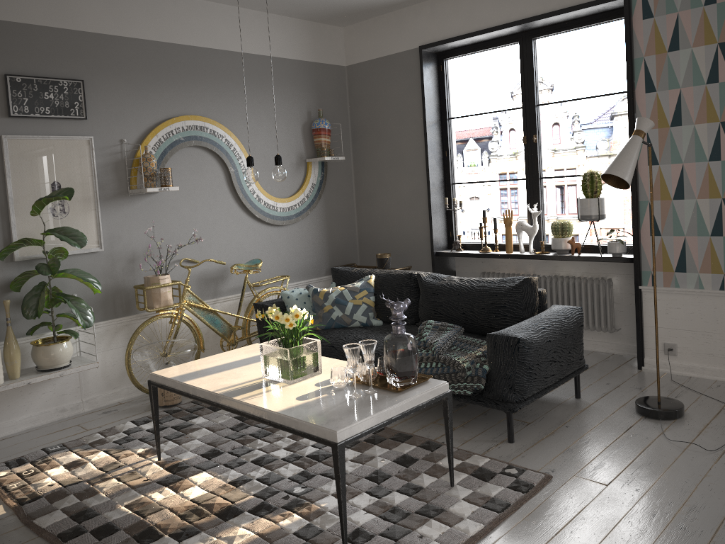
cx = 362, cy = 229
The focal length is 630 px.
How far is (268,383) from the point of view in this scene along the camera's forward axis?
9.85ft

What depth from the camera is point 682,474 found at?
288 centimetres

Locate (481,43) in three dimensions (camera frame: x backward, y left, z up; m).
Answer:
(-5.35, -1.02, 1.58)

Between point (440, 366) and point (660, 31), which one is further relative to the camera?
point (660, 31)

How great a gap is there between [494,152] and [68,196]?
38.3 metres

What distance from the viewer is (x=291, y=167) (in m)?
5.69

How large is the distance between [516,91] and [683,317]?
1442 inches

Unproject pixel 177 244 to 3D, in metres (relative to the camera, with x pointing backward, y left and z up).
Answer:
(-4.69, 1.39, -0.12)

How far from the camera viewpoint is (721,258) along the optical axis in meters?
4.06

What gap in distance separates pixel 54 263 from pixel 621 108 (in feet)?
116

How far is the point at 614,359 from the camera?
186 inches

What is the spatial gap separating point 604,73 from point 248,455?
36.1 metres

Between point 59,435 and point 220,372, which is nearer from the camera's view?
point 220,372

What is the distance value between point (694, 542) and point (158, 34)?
14.9 ft

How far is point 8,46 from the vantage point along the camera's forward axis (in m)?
4.01

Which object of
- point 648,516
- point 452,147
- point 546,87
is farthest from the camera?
point 546,87

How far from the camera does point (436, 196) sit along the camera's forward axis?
5644 millimetres

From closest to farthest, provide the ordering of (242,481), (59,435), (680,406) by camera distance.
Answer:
(242,481)
(680,406)
(59,435)

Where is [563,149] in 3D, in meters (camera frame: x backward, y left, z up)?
(-37.18, -11.96, 4.75)

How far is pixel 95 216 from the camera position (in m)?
4.38

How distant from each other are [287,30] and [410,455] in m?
3.94

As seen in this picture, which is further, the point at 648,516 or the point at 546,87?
the point at 546,87

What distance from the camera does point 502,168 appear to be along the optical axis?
40.1 m
